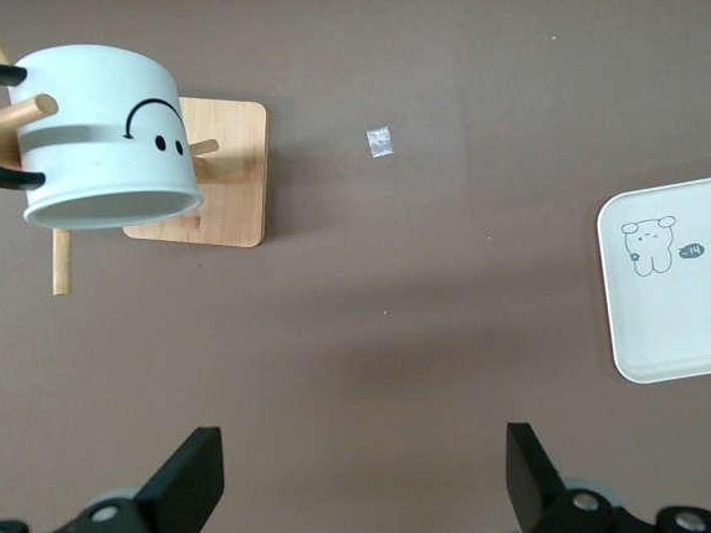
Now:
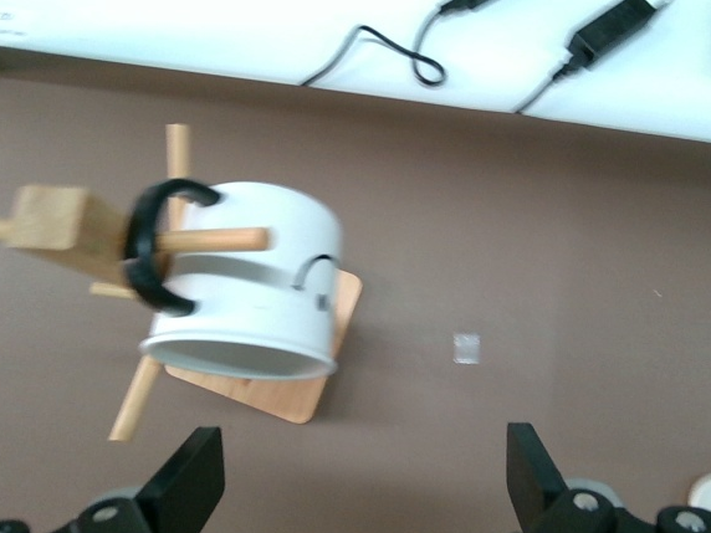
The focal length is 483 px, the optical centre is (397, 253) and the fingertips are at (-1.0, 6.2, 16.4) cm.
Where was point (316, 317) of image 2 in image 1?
[162, 157]
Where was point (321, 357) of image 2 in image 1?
[183, 190]
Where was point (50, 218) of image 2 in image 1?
out of view
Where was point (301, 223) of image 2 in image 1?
[112, 75]
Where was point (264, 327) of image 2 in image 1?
[111, 177]
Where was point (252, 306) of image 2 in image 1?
[92, 163]
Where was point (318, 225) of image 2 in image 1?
[131, 72]
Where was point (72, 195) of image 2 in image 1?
out of view
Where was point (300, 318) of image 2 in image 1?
[144, 162]
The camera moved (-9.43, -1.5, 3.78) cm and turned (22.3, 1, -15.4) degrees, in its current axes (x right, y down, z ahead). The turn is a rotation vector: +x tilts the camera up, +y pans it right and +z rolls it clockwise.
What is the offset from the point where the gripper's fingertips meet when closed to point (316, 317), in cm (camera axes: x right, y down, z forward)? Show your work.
In image 1: (162, 157)
Lens distortion: small
Without the rotation = (162, 157) rotated by (-22.3, -1, 15.4) degrees = (166, 285)
Parallax in x = 166 - 316 = -150 px
Pixels from centre = 166 - 397 = -231 px
Depth = (focal length * move right - pixels from centre * move ahead) / parallax = (483 * (-9.43) - (-231) * 3.78) / (-150) = (-4554.69 - (-873.18)) / (-150) = -3681.51 / (-150) = 24.5 cm
Right of the camera = (x - centre x) * depth / focal length = (316 - 397) * 24.5 / 483 = -4.1 cm
Down from the camera = (y - centre y) * depth / focal length = (317 - 253) * 24.5 / 483 = 3.2 cm
From the fingertips = (right, down, depth) - fingertips = (-4.1, 3.2, 24.5) - (-1.0, 6.2, 16.4) = (-3.1, -3.0, 8.1) cm
If I closed now, would that point be between the fingertips? no
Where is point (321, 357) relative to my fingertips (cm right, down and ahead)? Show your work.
In image 1: (183, 190)
Lens distortion: small
Without the rotation = (183, 190) rotated by (-22.3, -1, 15.4) degrees = (172, 321)
Parallax in x = 172 - 321 = -149 px
Pixels from centre = 172 - 397 = -225 px
Depth = (focal length * move right - pixels from centre * move ahead) / parallax = (483 * (-9.43) - (-225) * 3.78) / (-149) = (-4554.69 - (-850.5)) / (-149) = -3704.19 / (-149) = 24.9 cm
Right of the camera = (x - centre x) * depth / focal length = (321 - 397) * 24.9 / 483 = -3.9 cm
Down from the camera = (y - centre y) * depth / focal length = (357 - 253) * 24.9 / 483 = 5.4 cm
From the fingertips = (right, down, depth) - fingertips = (-3.9, 5.4, 24.9) - (-1.0, 6.2, 16.4) = (-2.9, -0.8, 8.5) cm
If I closed now, would that point be between the fingertips? no
